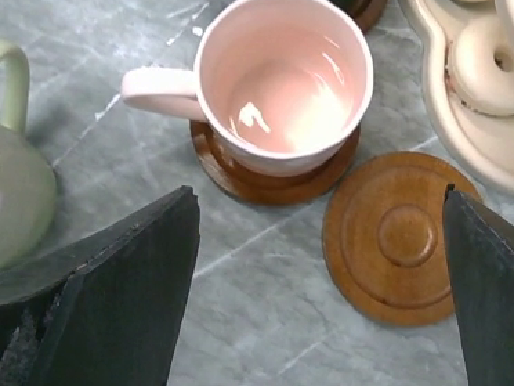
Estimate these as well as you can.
Right or left: which way to slide the gripper toward the brown saucer located at <382, 226>? right
Robot, how far forward along the gripper's axis is the brown saucer located at <382, 226> from your fingertips in cm? Digits only. 9.7
